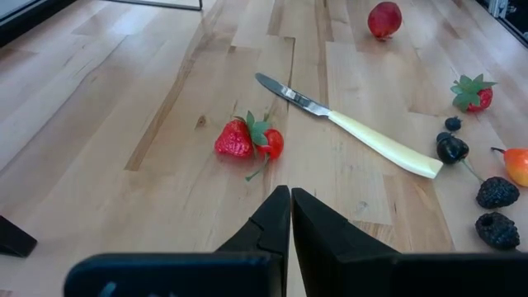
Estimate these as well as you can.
[request] After the wrist spins the camera half a turn around its viewing axis, where would the small red fruit located at (384, 21) be relative to the red strawberry located at (233, 143): left or right?
[reply] left
[request] If depth keying removed only the more distant of the small red fruit located at (384, 21) and the red strawberry located at (233, 143), would the red strawberry located at (233, 143) disappear from the picture?
[reply] no
[request] With only the camera's flash lighting them and equally reflective surfaces, which should I tell someone will look brighter, the small red fruit located at (384, 21) or the red strawberry located at (233, 143)?
[reply] the red strawberry
[request] If the image were flipped vertically, which would be further left, the red strawberry located at (233, 143) or the small red fruit located at (384, 21)?
[reply] the red strawberry
